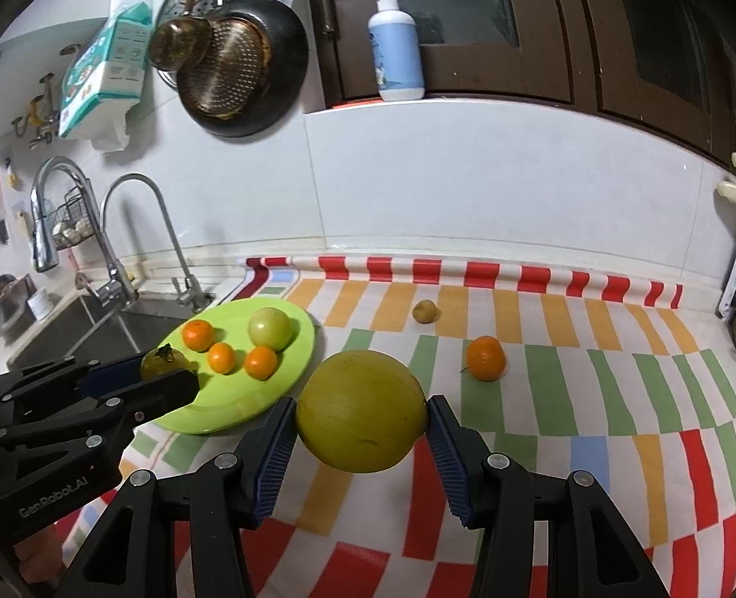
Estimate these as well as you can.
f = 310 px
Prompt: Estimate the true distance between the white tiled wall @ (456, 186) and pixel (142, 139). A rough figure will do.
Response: Roughly 581mm

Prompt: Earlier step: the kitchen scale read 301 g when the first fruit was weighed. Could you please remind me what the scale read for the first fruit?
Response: 301 g

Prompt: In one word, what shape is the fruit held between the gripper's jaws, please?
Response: Round

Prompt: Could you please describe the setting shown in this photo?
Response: It is a kitchen counter beside a sink, covered with a colourful patterned cloth.

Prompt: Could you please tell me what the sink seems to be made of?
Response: Stainless steel

